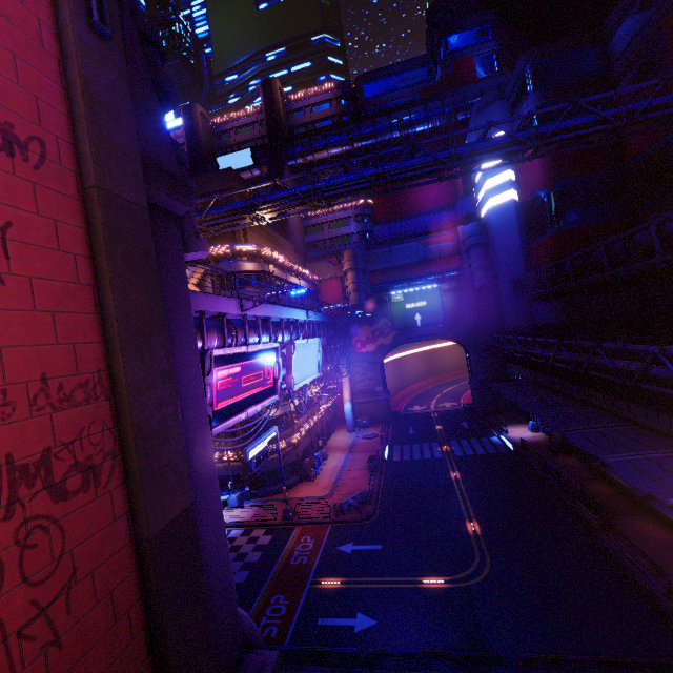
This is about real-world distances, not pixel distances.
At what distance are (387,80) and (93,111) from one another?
224 ft

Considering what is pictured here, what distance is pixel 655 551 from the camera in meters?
17.2

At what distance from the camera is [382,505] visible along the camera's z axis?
2641cm

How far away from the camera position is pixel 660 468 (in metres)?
14.4

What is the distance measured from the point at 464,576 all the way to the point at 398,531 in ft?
18.2

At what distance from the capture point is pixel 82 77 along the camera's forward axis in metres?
5.95

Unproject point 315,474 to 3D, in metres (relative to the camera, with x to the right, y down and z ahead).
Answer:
(-2.03, 13.68, 33.28)

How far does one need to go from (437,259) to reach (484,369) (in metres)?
17.2

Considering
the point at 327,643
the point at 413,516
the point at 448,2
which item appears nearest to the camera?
the point at 327,643

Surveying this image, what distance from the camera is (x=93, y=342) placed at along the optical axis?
5.72 m

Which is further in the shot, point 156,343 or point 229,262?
point 229,262

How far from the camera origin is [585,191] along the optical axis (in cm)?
3566

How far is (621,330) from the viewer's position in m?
35.1

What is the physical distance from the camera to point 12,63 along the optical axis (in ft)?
16.8

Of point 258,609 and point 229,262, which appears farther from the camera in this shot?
point 229,262

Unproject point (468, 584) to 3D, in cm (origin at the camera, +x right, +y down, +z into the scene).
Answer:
(677, 1271, 1727)

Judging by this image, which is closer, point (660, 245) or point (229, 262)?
point (660, 245)

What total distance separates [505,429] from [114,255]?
137 ft

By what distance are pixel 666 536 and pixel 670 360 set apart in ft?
33.0

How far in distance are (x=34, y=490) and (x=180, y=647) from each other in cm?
413

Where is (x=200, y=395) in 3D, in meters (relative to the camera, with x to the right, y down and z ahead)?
(-3.95, 1.72, 9.75)

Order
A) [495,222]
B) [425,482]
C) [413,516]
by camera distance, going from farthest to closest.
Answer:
1. [495,222]
2. [425,482]
3. [413,516]

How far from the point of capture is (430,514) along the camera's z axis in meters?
24.1
